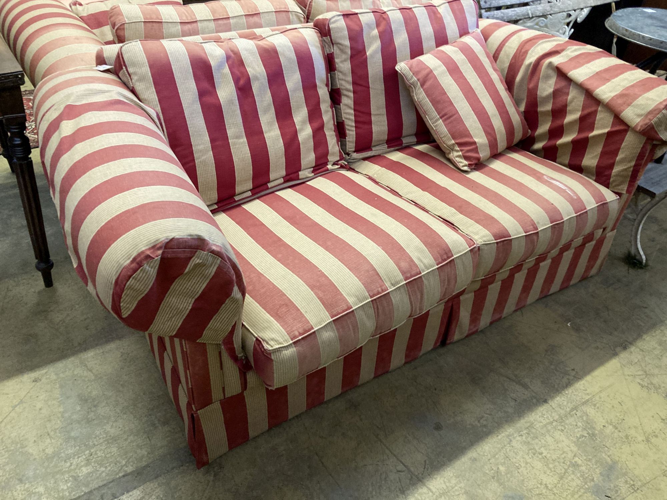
the striped back cushion at [238, 108] camera distance	231 cm
distance from camera to the striped seat cushion at [499, 200]	243 cm
the sofa base at [377, 351] depth from viewpoint	235 cm
